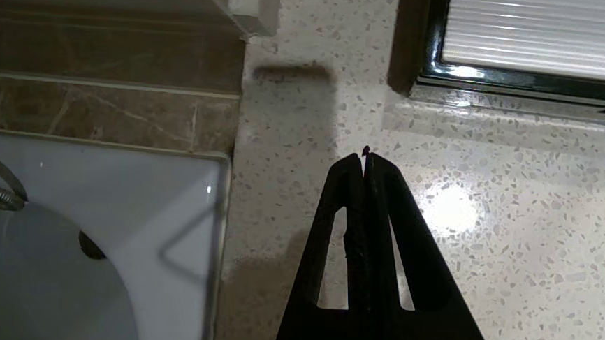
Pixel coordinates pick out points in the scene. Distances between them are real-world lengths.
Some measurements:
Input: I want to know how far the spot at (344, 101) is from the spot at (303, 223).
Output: about 7.8 cm
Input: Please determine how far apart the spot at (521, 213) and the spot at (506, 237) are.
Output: about 1.6 cm
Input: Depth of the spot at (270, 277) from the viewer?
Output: about 28.1 cm
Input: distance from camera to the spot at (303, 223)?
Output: about 27.8 cm
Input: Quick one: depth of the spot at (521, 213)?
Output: about 25.9 cm
